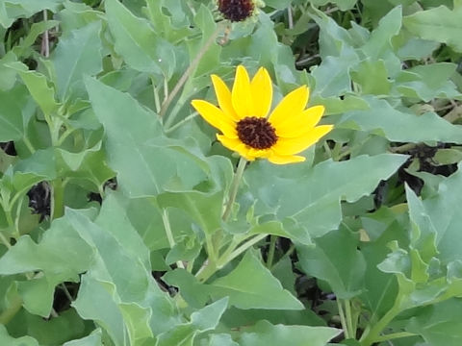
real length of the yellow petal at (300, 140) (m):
0.028
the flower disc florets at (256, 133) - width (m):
0.019
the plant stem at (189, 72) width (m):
0.003
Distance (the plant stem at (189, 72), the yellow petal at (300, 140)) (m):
0.086
